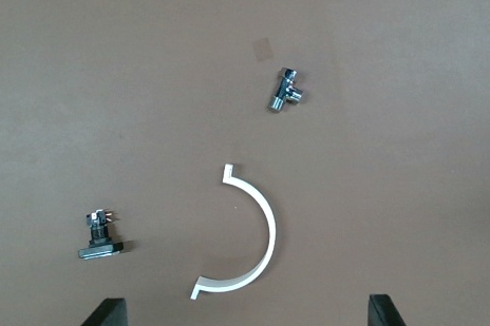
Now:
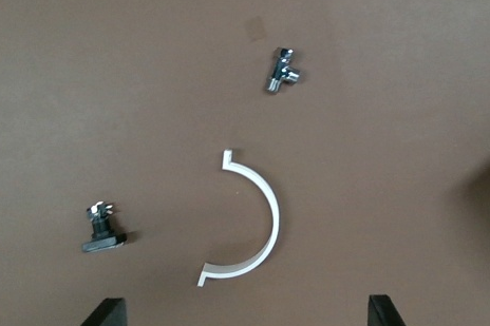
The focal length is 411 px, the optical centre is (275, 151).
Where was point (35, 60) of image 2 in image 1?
[49, 69]
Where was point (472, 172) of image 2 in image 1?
[468, 199]
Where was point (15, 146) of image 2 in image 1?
[22, 150]
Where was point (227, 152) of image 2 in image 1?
[228, 166]
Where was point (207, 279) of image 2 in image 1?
[200, 292]
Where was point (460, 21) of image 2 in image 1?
[460, 52]
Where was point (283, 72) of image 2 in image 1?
[287, 91]
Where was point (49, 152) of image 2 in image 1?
[54, 157]
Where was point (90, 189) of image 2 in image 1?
[91, 196]
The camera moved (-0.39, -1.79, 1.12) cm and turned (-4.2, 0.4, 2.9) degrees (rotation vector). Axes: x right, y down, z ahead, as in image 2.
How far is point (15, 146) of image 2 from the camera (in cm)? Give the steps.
Match in image 1: (22, 150)
Lens distortion: small
With the camera's turn undone = (22, 150) rotated by (4.2, -0.4, -2.9) degrees = (17, 133)
Disparity in y = 133 − 146 = -13 px
Pixels from centre = 133 − 151 = -18 px
Depth = (focal length × move down − pixels from centre × move ahead) / disparity = (411 × (-1.79) − (-18) × 1.12) / (-13) = (-735.69 − (-20.16)) / (-13) = -715.53 / (-13) = 55.0 cm
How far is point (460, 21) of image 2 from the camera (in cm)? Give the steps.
Match in image 1: (460, 52)
Lens distortion: small
With the camera's turn undone = (460, 52) rotated by (4.2, -0.4, -2.9) degrees = (454, 10)
Disparity in y = 10 − 21 = -11 px
Pixels from centre = 10 − 151 = -141 px
Depth = (focal length × move down − pixels from centre × move ahead) / disparity = (411 × (-1.79) − (-141) × 1.12) / (-11) = (-735.69 − (-157.92)) / (-11) = -577.77 / (-11) = 52.5 cm
